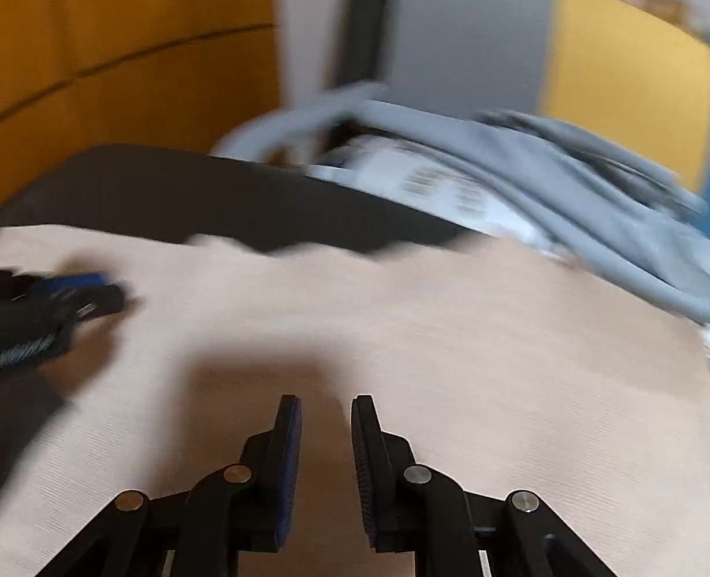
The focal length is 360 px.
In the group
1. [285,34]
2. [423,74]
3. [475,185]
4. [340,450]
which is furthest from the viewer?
[285,34]

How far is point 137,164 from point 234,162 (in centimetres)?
17.6

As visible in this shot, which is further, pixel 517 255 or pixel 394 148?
pixel 394 148

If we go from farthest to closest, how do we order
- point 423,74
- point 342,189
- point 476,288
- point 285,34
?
point 285,34, point 423,74, point 342,189, point 476,288

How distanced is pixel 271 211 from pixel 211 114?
919mm

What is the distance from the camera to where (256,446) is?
0.275ft

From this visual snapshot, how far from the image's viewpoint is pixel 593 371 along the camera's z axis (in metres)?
0.172

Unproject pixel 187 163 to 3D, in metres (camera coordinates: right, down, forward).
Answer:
(-0.211, -0.164, 0.400)

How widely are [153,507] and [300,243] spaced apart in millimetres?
225

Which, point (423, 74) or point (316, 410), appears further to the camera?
point (423, 74)

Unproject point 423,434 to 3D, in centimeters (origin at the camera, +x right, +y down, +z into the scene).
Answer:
(3.2, 6.5, 14.8)

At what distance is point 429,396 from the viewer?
16.2 centimetres

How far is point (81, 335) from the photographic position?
18.5 centimetres

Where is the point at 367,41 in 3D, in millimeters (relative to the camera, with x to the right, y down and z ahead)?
(48, -637, 759)

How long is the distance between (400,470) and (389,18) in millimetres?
895

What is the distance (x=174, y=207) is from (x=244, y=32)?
995mm

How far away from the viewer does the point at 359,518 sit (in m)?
0.121

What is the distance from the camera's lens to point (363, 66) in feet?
2.615

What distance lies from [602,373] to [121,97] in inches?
41.43

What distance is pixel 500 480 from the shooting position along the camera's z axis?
5.18 inches

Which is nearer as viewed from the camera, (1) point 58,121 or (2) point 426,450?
(2) point 426,450

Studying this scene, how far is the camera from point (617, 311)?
0.679ft

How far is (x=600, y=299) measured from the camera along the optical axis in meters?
0.215
